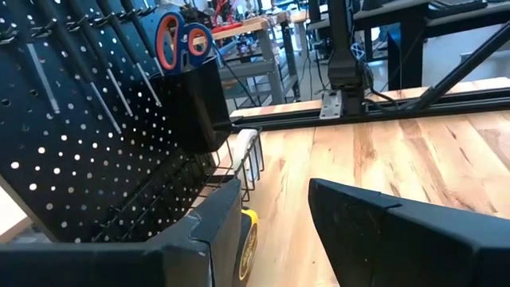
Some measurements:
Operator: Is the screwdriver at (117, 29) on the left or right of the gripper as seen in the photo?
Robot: left
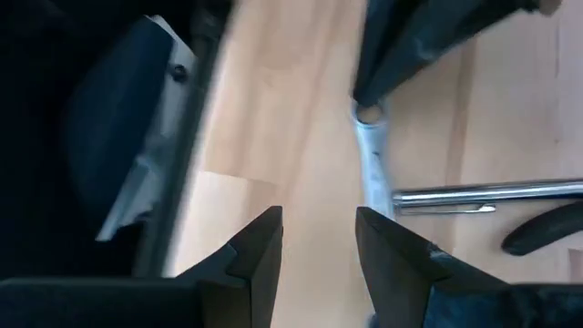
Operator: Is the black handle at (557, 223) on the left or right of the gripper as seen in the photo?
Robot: right
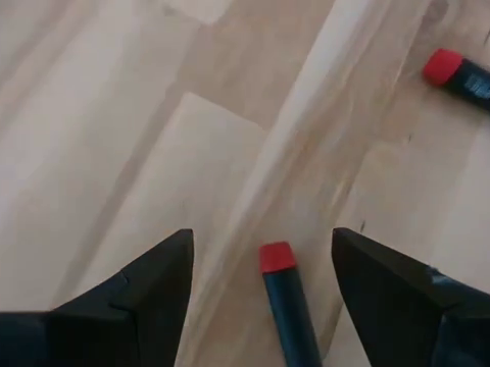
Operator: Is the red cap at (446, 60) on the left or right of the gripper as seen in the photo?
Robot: right
